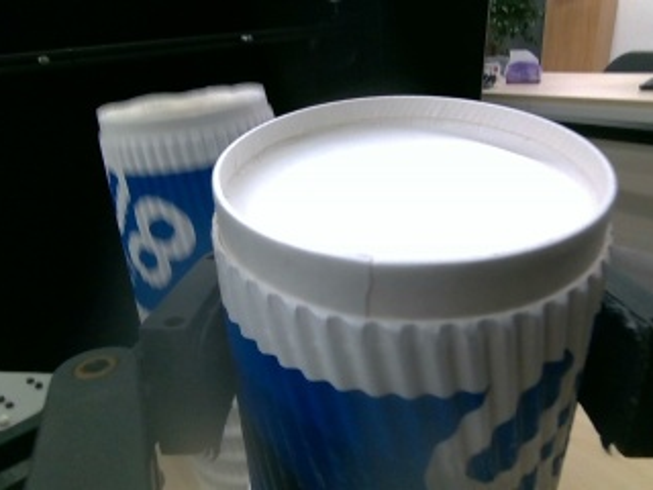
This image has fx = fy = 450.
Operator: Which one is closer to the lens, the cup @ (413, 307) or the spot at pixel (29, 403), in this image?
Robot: the cup @ (413, 307)
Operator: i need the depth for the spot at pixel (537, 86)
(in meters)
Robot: ~1.69 metres
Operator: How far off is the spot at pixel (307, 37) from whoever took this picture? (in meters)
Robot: ~1.52 metres
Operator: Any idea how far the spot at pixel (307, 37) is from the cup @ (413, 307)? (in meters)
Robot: ~1.64 metres
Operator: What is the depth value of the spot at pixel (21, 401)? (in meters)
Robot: ~0.31 metres
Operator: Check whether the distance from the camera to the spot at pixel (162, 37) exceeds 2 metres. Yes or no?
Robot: no
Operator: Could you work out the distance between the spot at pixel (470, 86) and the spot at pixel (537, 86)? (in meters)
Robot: ~0.56 metres
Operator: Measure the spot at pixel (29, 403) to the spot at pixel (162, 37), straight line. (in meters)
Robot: ~1.21 metres
